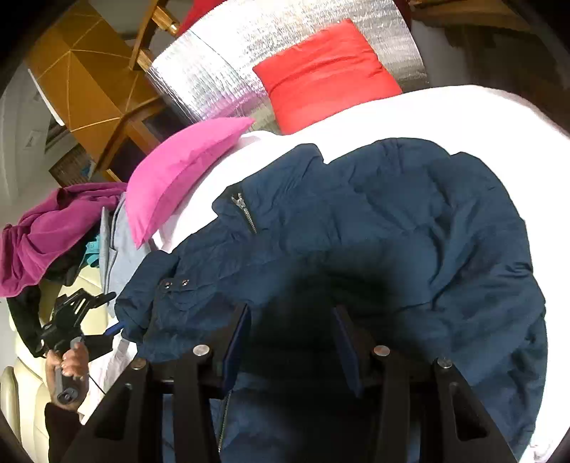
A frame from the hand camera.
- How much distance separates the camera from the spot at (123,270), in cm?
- I'd estimate 53.2cm.
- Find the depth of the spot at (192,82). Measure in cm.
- Somewhere near 64.5cm.
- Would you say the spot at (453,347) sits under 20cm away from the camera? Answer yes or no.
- yes
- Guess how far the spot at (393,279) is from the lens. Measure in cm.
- The depth is 13.5cm.
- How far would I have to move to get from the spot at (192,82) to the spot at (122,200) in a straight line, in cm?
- roughly 55.6cm
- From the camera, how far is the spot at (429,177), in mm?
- Its depth is about 143mm.
